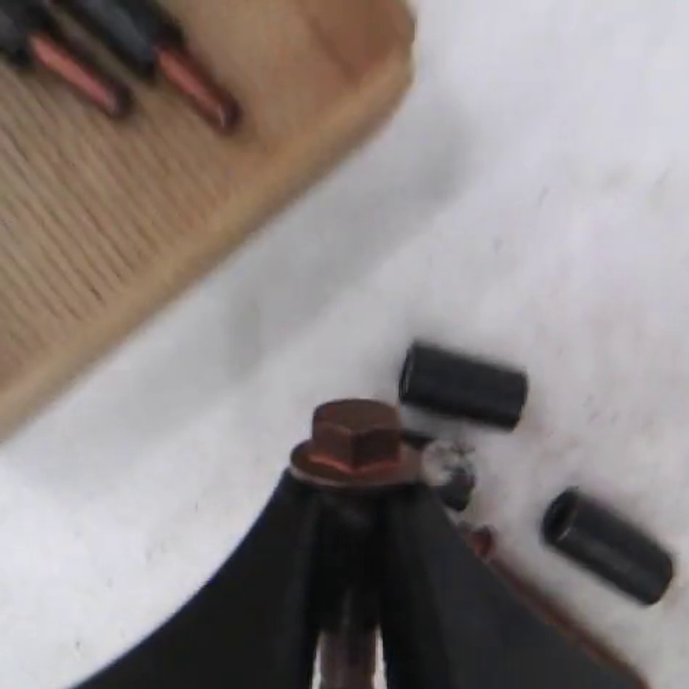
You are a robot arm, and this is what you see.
Question: The black cylindrical sleeves or the rusty hex-head steel bolt: which one is farther away from the camera? Use a full sentence.
Answer: Checking the black cylindrical sleeves against the rusty hex-head steel bolt, the farther from the camera turns out to be the black cylindrical sleeves.

